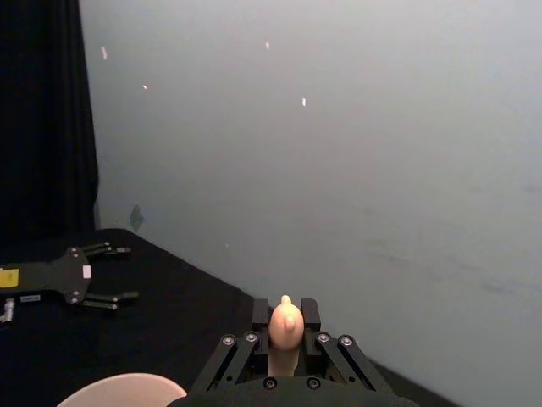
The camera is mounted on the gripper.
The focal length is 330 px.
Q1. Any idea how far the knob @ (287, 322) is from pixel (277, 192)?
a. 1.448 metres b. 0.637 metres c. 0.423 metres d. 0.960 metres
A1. c

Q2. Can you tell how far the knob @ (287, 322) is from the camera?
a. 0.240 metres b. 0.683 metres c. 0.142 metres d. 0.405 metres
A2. c

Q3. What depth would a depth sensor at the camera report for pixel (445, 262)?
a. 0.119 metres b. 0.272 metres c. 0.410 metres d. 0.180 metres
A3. c

